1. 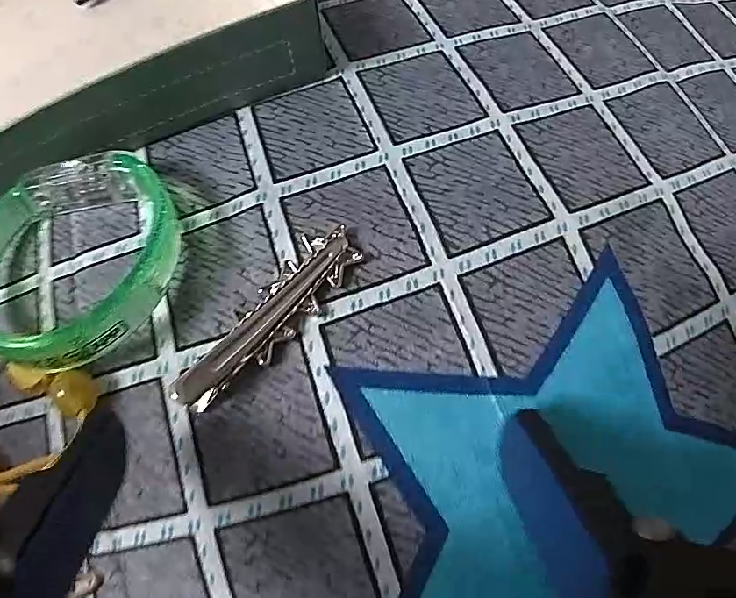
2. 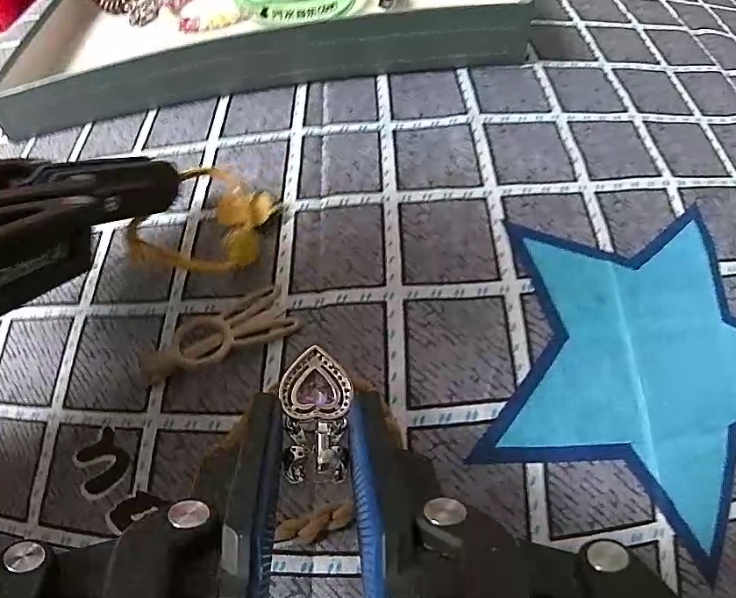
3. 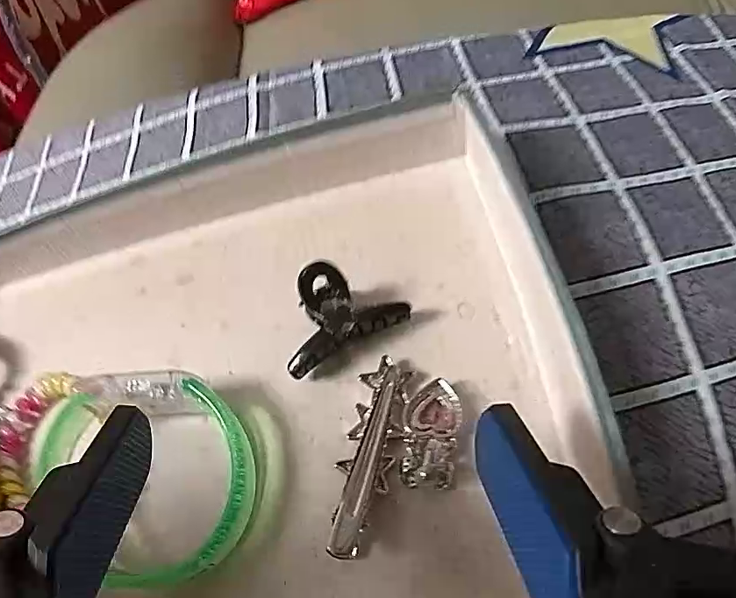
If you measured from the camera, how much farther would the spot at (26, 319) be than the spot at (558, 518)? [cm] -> ~14.7 centimetres.
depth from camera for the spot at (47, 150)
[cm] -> ~31.6 centimetres.
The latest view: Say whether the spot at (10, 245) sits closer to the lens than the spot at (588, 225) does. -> No.
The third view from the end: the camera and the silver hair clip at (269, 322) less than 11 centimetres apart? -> No.
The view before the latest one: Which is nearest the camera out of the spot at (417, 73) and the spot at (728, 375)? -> The spot at (728, 375).
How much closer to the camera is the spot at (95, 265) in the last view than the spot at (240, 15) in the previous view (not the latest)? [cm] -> 4.9 centimetres.
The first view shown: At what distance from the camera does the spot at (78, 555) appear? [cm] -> ~7.6 centimetres.
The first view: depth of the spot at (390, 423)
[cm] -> ~13.1 centimetres.
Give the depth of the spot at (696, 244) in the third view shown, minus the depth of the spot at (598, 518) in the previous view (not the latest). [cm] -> 4.0 centimetres.
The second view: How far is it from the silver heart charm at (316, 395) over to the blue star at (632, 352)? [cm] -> ~10.5 centimetres.
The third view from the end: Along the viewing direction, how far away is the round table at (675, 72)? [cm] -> ~17.6 centimetres.
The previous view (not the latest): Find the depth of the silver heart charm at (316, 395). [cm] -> ~12.8 centimetres.
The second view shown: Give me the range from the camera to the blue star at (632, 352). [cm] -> ~16.2 centimetres.
